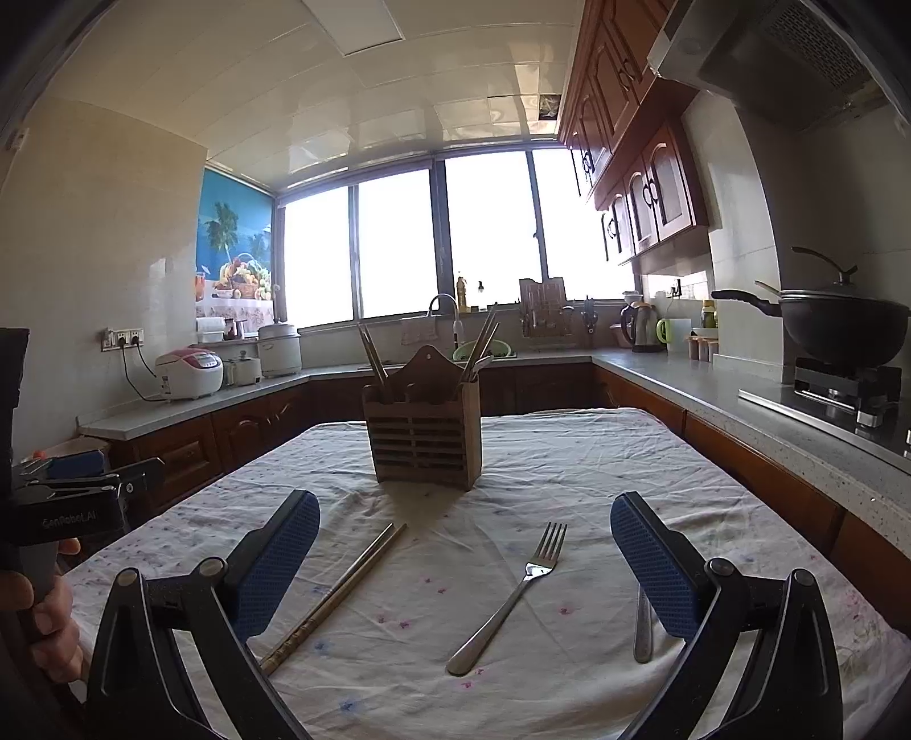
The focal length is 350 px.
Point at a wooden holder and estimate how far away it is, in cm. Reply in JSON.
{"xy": [425, 433], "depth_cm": 44.8}
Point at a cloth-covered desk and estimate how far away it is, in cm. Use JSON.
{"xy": [598, 456], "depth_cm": 50.1}
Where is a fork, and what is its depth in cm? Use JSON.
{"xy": [516, 592], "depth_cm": 24.0}
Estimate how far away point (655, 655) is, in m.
0.148
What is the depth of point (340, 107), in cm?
140.0
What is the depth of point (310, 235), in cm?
239.1
